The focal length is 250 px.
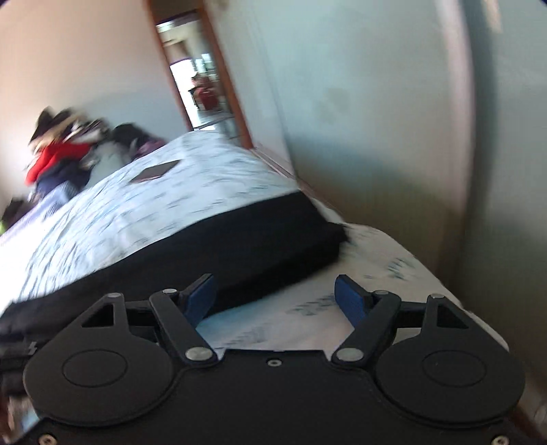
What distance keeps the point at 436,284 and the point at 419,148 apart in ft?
1.098

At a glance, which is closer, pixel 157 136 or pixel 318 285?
pixel 318 285

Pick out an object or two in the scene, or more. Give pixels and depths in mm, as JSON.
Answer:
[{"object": "wall", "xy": [393, 119], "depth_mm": 423}, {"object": "pants", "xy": [245, 240], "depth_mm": 221}, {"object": "doorway", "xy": [202, 78], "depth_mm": 3951}]

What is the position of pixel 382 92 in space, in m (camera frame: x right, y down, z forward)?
(0.204, -0.249, 0.412)

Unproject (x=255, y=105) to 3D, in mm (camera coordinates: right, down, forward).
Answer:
(-109, -627, 1257)

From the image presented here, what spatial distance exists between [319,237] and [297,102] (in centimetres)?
70.1

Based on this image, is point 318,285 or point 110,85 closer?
point 318,285

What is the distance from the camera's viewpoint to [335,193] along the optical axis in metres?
0.826

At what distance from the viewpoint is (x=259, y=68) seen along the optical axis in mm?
933

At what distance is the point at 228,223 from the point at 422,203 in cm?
39.2

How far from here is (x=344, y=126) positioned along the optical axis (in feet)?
1.948

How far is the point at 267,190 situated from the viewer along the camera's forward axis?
0.311 m

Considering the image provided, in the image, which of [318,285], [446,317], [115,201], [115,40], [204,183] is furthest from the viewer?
[115,40]

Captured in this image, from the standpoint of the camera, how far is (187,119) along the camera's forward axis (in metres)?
2.522

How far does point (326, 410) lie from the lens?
3.9 centimetres

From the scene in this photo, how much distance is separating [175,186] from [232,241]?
0.252 meters

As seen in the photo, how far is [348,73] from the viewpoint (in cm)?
47.1

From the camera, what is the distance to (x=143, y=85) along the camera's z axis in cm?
212.0
